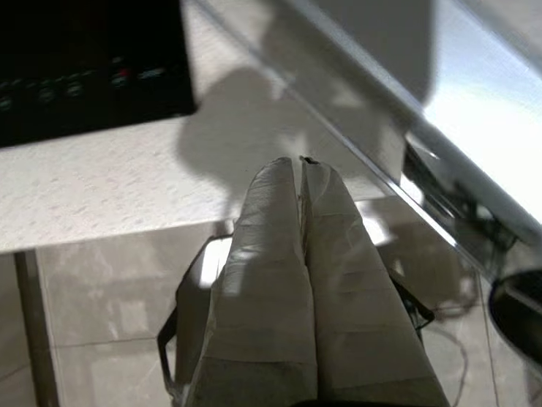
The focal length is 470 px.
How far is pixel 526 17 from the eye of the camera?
36.5 cm

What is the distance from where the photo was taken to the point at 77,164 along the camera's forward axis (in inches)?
17.08

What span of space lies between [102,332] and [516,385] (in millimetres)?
1049

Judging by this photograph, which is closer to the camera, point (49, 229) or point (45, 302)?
point (49, 229)

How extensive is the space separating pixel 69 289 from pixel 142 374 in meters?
0.30

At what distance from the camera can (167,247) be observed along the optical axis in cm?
121.0

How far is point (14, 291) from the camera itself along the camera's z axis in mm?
1172

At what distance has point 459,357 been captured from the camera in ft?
3.78

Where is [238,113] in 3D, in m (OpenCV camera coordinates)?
(-0.030, -0.078, 0.405)

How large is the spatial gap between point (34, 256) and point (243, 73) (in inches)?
42.85

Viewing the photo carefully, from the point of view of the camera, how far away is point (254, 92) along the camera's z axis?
40.1 cm

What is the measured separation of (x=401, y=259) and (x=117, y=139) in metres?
0.88

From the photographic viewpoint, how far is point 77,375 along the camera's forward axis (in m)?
1.28

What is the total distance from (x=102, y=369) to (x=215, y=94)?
1105 millimetres

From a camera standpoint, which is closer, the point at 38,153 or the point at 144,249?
the point at 38,153

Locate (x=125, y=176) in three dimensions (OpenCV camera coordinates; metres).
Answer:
(-0.135, -0.025, 0.427)

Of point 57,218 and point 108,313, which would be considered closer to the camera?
point 57,218

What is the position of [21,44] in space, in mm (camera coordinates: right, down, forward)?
(-236, -150, 431)

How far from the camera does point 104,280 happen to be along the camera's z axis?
4.074 feet

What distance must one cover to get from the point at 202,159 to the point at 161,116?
5.3cm

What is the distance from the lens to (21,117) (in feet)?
1.43
